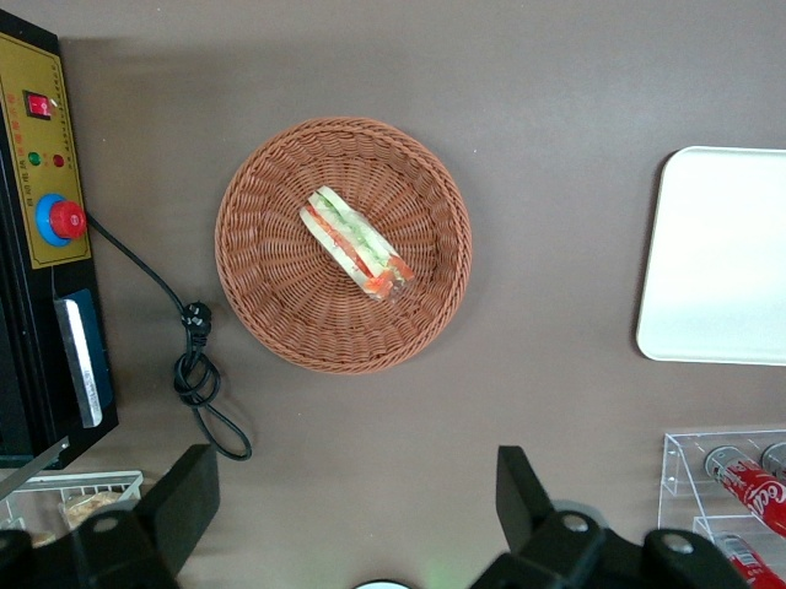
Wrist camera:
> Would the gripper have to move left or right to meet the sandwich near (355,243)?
Left.
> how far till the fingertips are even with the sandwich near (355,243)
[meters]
Roughly 0.346 meters.
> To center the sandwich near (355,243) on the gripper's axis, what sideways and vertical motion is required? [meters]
Left 0.028 meters, then up 0.056 meters.
